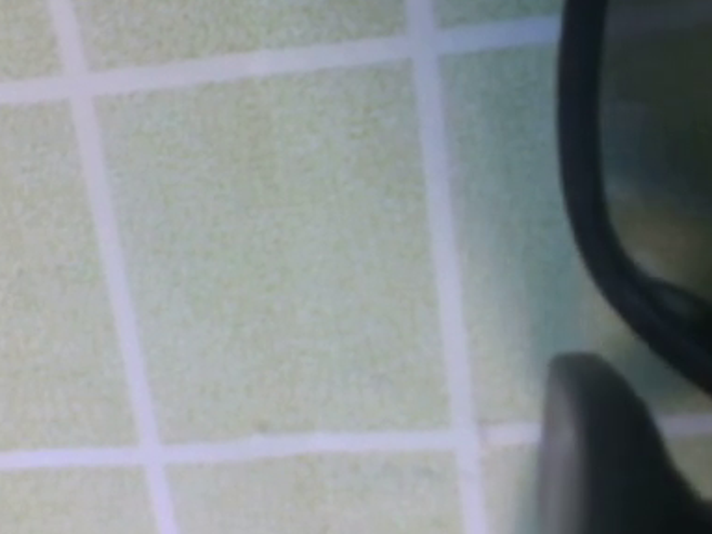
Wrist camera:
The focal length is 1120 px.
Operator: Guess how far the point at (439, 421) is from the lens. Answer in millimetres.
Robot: 146 mm from the camera.
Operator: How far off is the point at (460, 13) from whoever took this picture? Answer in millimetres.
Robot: Roughly 130 mm.
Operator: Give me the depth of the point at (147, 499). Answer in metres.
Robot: Its depth is about 0.154 m.
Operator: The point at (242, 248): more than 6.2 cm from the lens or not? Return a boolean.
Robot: True
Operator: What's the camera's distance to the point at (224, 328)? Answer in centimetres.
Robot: The depth is 14.5 cm.
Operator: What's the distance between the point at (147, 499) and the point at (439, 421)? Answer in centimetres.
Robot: Roughly 4.2 cm in a straight line.
